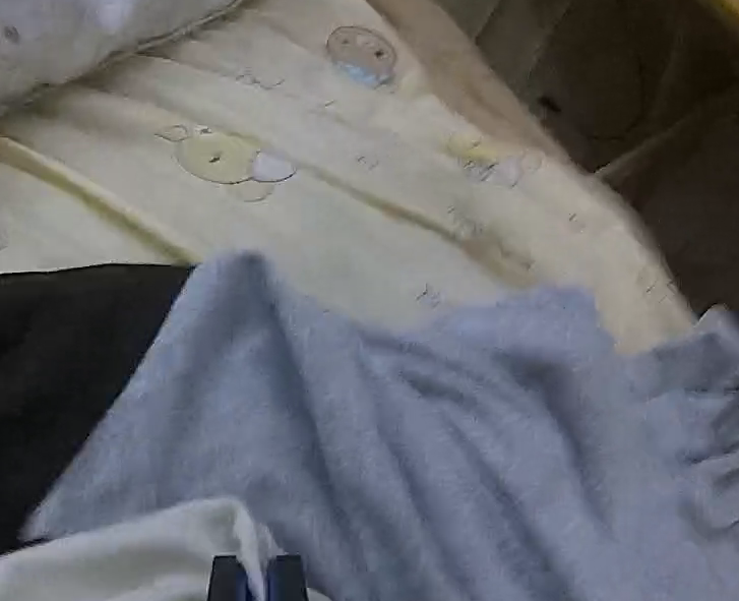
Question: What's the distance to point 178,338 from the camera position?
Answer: 13.8 cm

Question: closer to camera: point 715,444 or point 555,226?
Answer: point 715,444

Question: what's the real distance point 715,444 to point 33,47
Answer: 33.8 cm

